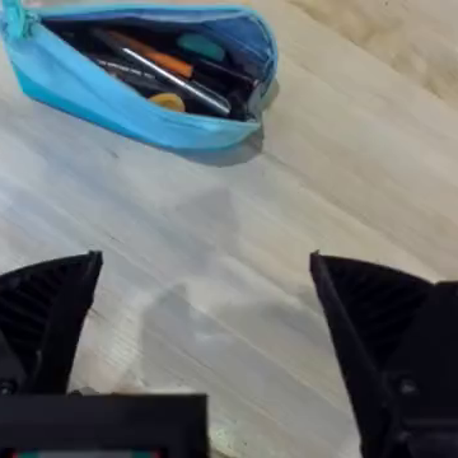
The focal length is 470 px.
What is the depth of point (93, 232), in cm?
42.0
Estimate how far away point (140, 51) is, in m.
0.393
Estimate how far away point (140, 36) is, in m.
0.391
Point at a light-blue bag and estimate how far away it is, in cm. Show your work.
Pixel: (61, 78)
Edges: (15, 73), (272, 79)
Apparent size = √((272 - 15)² + (79 - 73)²) = 257 px
Real size ≈ 22.1 cm
Distance from the camera = focal length × real size / apparent size = 470 × 22.1 / 257 = 40.4 cm
